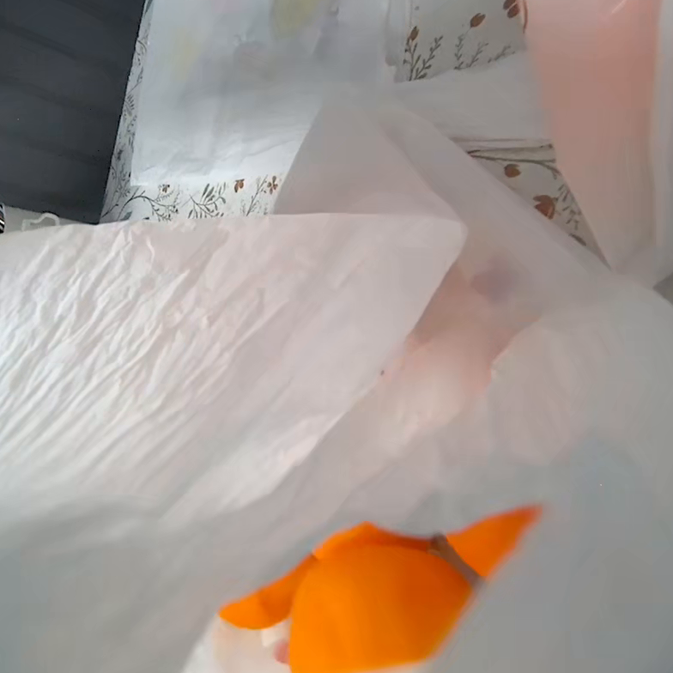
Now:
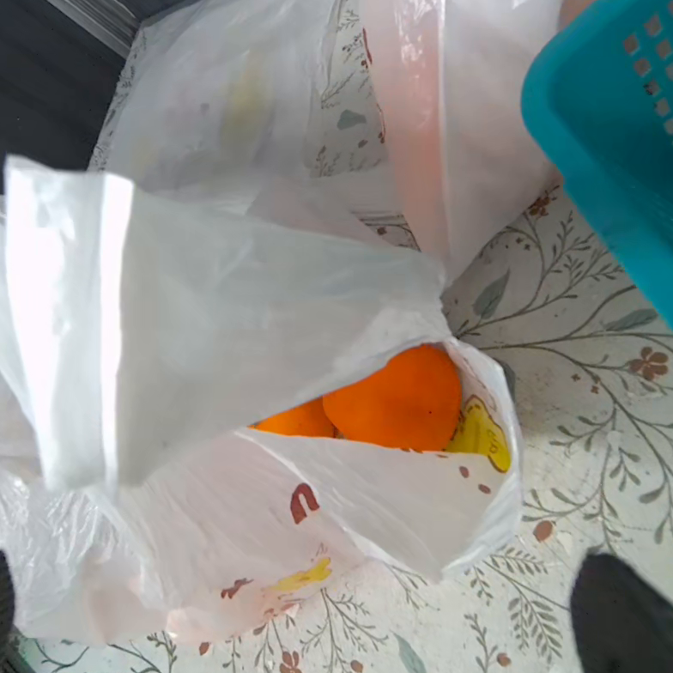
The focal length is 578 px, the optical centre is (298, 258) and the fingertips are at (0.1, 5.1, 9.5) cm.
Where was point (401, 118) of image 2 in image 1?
out of view
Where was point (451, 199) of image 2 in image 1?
[671, 145]
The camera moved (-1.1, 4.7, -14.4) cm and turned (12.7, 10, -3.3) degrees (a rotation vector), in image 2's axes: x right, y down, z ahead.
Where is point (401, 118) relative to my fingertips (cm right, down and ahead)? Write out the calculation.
In image 1: out of view, so can't triangulate
Estimated depth ≈ 32.4 cm
Right of the camera ≈ 5.8 cm
Down from the camera ≈ -7.3 cm
Offset = (right, down, depth) - fingertips = (5.8, -7.3, 32.4) - (0.1, 5.1, 9.5) = (5.7, -12.4, 22.9) cm
Between the fingers? no
